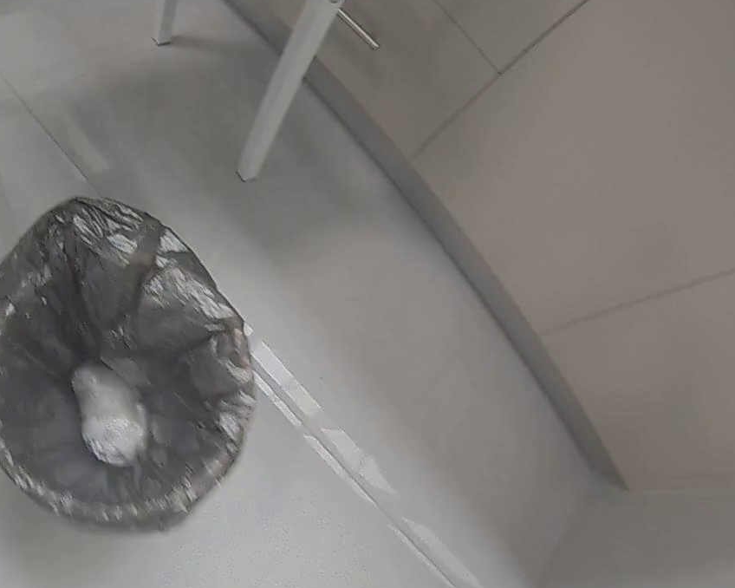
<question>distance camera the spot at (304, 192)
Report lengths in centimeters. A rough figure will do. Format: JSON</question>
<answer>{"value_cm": 80}</answer>
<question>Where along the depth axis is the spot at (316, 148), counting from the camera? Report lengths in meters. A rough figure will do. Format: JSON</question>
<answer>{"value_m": 0.85}</answer>
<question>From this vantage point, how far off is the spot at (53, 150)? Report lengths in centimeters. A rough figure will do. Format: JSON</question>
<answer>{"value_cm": 61}</answer>
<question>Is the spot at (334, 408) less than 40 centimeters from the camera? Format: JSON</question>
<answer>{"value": false}</answer>
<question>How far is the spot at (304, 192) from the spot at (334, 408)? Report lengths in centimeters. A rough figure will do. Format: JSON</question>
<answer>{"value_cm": 37}</answer>
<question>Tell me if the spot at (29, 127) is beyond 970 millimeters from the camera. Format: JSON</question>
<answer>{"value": false}</answer>
